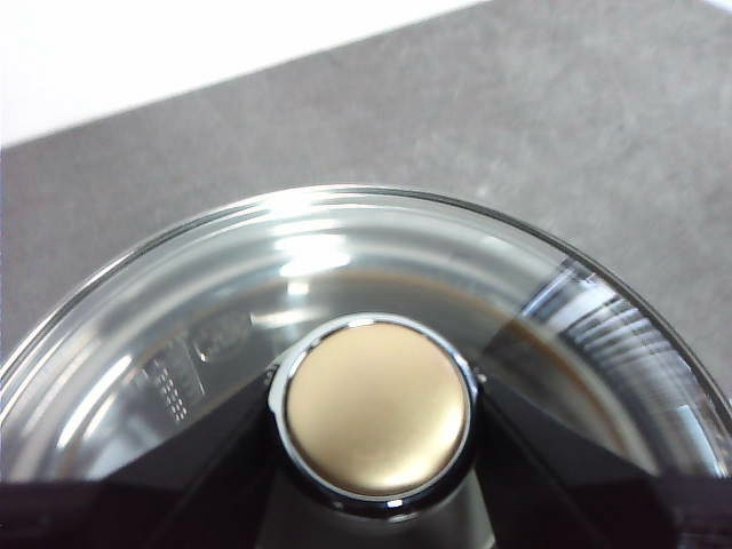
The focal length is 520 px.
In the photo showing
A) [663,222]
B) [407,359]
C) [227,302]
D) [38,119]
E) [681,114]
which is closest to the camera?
[407,359]

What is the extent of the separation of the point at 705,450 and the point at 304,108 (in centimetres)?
47.5

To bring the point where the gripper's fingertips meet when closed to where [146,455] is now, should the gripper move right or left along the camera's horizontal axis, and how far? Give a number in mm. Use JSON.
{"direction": "left", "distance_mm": 38}

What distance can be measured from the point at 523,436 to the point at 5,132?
0.55m

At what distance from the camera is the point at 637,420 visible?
0.486 feet

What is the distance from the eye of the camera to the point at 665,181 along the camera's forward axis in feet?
1.59

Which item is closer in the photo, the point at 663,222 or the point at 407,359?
the point at 407,359

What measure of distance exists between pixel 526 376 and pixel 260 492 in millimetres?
89

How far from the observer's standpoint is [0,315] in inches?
14.53

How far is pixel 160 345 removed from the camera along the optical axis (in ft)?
0.53

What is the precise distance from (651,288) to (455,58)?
0.35 meters

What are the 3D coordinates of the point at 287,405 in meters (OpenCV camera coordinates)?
(-0.017, 0.025, 0.100)

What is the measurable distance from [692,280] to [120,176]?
1.581ft

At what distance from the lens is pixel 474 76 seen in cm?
58.4

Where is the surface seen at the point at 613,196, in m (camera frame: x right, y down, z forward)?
(0.215, -0.071, 0.470)

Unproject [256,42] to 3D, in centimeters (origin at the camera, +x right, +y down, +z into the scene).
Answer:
(-12.6, -24.9, 55.9)

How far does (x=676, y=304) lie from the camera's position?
396 millimetres

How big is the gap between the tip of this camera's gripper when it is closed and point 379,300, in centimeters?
4.6

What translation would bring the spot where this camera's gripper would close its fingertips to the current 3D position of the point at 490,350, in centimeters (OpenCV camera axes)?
(3.7, -0.3, 3.3)

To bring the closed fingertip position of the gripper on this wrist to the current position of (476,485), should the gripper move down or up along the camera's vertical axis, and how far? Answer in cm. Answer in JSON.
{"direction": "down", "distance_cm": 2.3}

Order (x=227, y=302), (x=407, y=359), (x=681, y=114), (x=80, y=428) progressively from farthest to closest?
1. (x=681, y=114)
2. (x=227, y=302)
3. (x=80, y=428)
4. (x=407, y=359)

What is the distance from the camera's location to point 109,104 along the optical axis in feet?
1.67

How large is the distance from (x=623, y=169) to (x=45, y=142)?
1.774 feet

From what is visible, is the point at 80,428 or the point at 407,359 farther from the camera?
the point at 80,428

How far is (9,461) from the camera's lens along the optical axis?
0.451ft

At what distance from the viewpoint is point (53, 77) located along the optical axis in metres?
0.47

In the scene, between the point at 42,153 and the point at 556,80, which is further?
the point at 556,80
